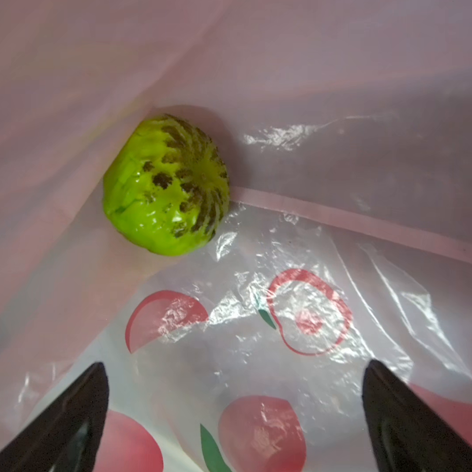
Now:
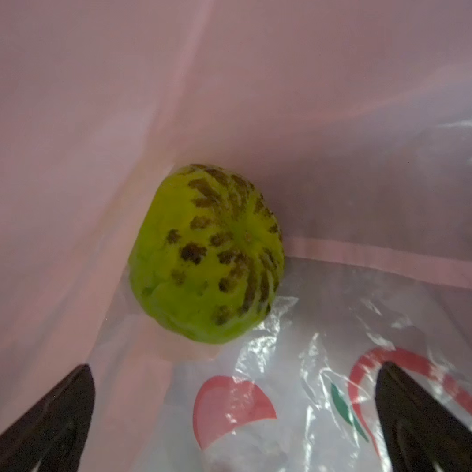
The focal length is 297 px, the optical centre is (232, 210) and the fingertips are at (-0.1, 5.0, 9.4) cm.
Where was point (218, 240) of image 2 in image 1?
[181, 174]
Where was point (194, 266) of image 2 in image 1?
[162, 190]
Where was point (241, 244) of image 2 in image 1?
[199, 180]
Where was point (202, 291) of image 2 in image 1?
[166, 209]
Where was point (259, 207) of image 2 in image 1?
[214, 156]
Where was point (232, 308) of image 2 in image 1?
[187, 225]
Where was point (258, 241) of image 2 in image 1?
[211, 181]
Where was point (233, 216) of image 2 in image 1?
[194, 159]
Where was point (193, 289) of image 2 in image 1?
[160, 207]
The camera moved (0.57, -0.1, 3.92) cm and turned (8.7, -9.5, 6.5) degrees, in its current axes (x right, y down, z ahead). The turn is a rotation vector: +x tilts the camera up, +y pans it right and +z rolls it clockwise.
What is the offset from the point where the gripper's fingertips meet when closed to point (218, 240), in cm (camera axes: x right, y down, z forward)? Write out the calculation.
Match in image 1: (181, 174)
Lens distortion: small, but non-square pixels can throw off triangulation
Estimated depth ≈ 13.4 cm
Right of the camera = (x - centre x) · depth / focal length = (218 - 232) · 13.4 / 297 = -0.6 cm
Down from the camera = (y - centre y) · depth / focal length = (240 - 210) · 13.4 / 297 = 1.4 cm
Offset = (right, down, depth) - fingertips = (-0.6, 1.4, 13.4) - (-0.1, 5.0, 9.4) = (-0.5, -3.6, 4.0) cm
Would closing now pinch that exact spot? no
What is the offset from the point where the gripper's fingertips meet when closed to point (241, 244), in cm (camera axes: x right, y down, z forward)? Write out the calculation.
Match in image 1: (199, 180)
Lens distortion: small, but non-square pixels can throw off triangulation
Estimated depth ≈ 13.7 cm
Right of the camera = (x - centre x) · depth / focal length = (241 - 232) · 13.7 / 297 = 0.4 cm
Down from the camera = (y - centre y) · depth / focal length = (244 - 210) · 13.7 / 297 = 1.6 cm
Offset = (right, down, depth) - fingertips = (0.4, 1.6, 13.7) - (-0.1, 5.0, 9.4) = (0.5, -3.4, 4.3) cm
Would closing now pinch that exact spot? no
